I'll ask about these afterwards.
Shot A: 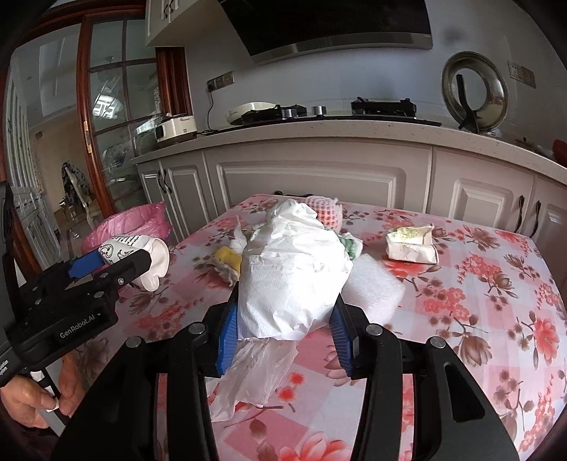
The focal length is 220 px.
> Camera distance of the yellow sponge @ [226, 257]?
29.0 cm
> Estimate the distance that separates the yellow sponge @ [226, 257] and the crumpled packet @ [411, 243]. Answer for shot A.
27.4 cm
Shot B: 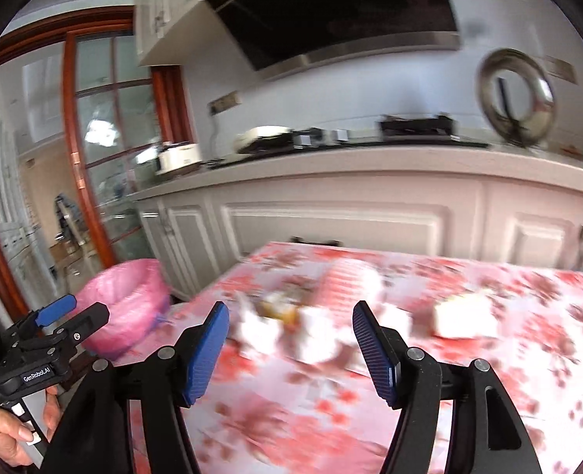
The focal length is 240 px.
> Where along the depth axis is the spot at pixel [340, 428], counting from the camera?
16.8 cm
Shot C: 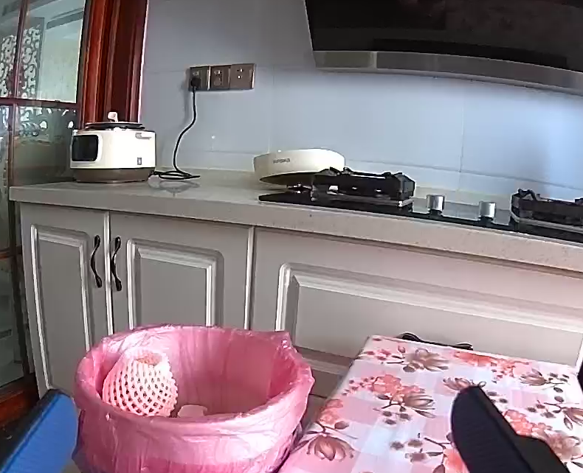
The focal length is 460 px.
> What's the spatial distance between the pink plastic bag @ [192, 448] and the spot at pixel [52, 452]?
28.8 cm
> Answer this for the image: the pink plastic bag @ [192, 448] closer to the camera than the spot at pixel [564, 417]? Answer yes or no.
yes
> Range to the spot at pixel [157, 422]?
34.1 cm
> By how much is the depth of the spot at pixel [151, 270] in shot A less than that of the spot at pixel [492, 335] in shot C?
56.2 cm
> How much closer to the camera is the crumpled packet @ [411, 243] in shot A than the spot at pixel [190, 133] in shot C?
124.9 cm
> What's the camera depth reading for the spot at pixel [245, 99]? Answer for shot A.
113.8 cm
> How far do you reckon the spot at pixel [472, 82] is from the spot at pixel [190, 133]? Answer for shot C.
94.5 cm
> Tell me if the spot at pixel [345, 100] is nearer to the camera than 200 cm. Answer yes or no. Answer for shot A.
yes
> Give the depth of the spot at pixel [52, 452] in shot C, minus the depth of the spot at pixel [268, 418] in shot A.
-5.5 cm
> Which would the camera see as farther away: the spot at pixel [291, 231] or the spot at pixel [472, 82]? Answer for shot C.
the spot at pixel [472, 82]
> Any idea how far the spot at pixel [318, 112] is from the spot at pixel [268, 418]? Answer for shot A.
65.6 cm
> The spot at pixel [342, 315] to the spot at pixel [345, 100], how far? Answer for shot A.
107.0 cm
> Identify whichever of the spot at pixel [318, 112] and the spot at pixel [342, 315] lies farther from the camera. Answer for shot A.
the spot at pixel [318, 112]
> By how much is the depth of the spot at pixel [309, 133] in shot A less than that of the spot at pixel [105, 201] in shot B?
65.9 cm
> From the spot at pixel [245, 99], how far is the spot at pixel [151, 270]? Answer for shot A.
130.5 cm
